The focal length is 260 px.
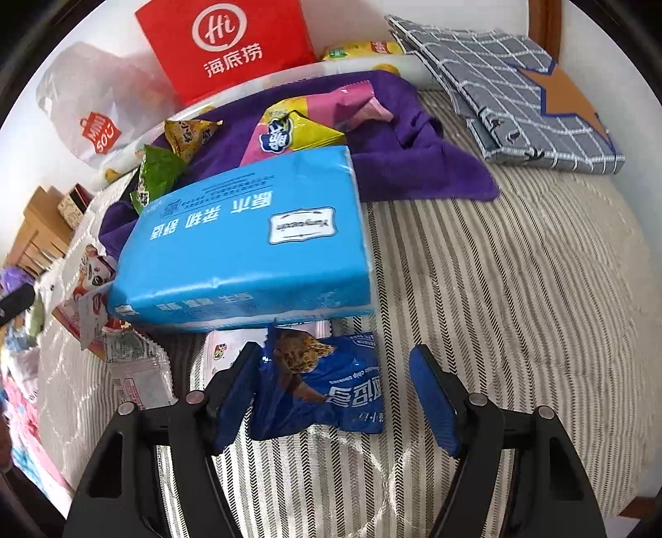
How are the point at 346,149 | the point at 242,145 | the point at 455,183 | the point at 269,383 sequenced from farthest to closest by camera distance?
1. the point at 242,145
2. the point at 455,183
3. the point at 346,149
4. the point at 269,383

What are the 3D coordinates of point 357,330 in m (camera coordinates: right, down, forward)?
(0.012, 0.027, 0.138)

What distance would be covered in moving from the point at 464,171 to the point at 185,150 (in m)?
0.30

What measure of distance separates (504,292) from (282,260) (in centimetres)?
12.9

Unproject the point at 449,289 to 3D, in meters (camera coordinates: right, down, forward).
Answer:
(0.066, 0.005, 0.138)

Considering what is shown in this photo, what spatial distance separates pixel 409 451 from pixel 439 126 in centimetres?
22.2

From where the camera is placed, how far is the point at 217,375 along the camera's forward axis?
81 mm

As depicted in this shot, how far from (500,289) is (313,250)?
11.6 centimetres

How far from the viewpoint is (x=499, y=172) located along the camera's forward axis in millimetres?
175

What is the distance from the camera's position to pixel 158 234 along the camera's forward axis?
116mm

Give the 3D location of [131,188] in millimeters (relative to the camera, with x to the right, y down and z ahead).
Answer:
(-253, -116, 223)

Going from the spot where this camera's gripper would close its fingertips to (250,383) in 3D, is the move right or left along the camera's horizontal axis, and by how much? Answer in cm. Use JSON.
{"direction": "left", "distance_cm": 3.5}

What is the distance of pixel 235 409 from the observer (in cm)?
7.6

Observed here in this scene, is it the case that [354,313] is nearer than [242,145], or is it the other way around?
[354,313]

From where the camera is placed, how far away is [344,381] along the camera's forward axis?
0.10 metres

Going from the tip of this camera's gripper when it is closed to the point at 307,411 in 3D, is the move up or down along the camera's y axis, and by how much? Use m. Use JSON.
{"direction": "down", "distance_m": 0.018}

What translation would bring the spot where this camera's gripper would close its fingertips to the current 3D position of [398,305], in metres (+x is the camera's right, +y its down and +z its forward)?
(0.034, -0.023, 0.011)

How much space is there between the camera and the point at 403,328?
13.4 centimetres

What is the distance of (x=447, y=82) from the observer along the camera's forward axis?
0.625 ft

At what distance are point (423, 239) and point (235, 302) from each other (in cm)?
11.8

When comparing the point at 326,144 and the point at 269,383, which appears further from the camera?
the point at 326,144

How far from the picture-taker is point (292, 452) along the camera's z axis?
11.1 centimetres

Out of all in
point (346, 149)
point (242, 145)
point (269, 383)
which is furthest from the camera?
point (242, 145)

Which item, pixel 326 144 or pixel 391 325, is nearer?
pixel 391 325

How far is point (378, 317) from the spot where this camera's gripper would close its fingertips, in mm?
30

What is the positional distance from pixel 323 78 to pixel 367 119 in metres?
0.12

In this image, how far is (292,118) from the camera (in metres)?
0.16
